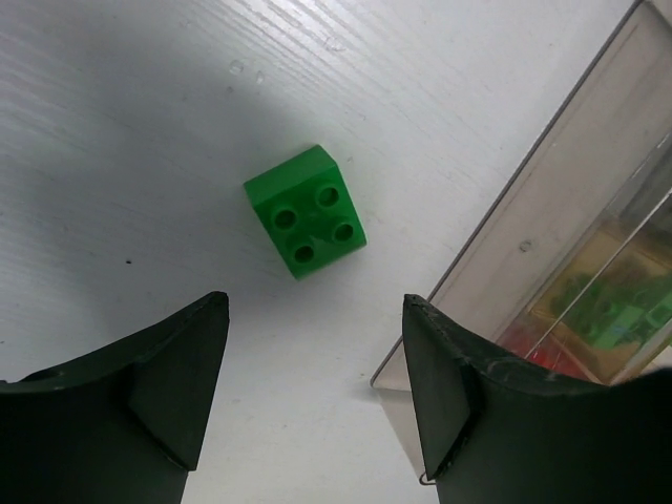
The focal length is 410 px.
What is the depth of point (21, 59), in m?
0.110
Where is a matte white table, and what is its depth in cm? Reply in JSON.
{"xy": [127, 126], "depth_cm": 12.7}
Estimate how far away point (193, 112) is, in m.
0.131
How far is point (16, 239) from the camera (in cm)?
13.4
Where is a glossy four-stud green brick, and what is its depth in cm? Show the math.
Location: (307, 223)
Edges: (283, 163), (333, 260)
Size in pixels = √((333 − 283)² + (260 − 163)²) = 109 px
Physical size ≈ 4.0 cm
Distance = focal length × physical size ÷ size in pixels = 410 × 4.0 ÷ 109 = 15.0 cm
